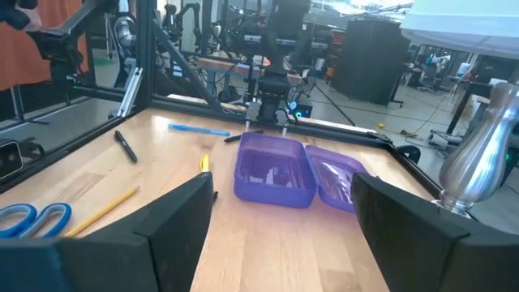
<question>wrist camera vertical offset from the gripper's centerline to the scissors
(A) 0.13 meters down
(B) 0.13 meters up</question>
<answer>A</answer>
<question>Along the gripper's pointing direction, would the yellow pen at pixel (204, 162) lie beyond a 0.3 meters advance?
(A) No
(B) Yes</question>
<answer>B</answer>
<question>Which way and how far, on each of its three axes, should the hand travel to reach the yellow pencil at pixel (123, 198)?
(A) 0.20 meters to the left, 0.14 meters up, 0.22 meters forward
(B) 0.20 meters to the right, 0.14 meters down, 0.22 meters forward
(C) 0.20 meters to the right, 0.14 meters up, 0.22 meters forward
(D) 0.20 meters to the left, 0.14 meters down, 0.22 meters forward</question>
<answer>D</answer>
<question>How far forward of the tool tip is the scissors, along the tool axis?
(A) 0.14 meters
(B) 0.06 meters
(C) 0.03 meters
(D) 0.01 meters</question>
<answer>A</answer>
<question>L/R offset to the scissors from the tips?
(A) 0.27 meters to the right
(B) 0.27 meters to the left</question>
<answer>B</answer>
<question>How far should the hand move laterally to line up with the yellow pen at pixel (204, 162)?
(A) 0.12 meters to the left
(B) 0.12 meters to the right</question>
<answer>A</answer>
